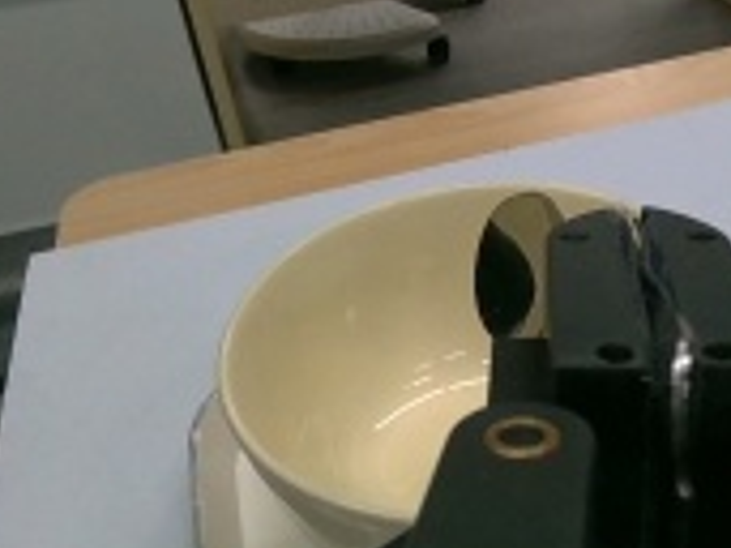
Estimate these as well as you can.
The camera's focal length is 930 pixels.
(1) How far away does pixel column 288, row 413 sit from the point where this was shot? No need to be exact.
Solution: Roughly 24 centimeters.
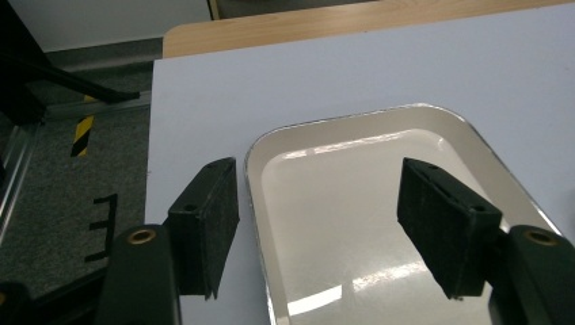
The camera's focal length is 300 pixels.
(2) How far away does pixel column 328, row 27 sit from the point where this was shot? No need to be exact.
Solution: Roughly 33 centimeters.
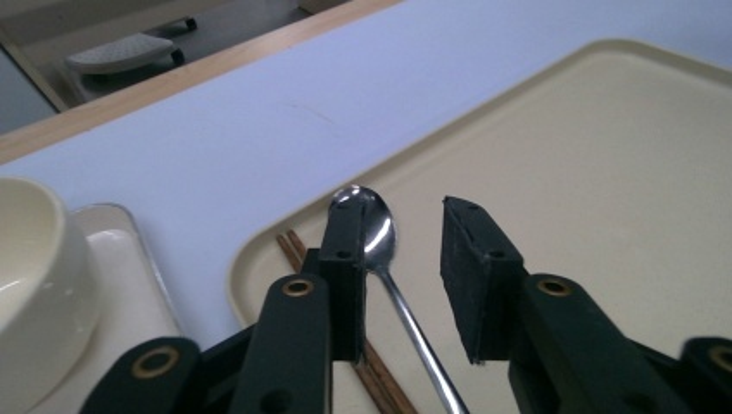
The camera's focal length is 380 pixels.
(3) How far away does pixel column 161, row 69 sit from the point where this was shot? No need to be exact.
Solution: Roughly 162 centimeters.
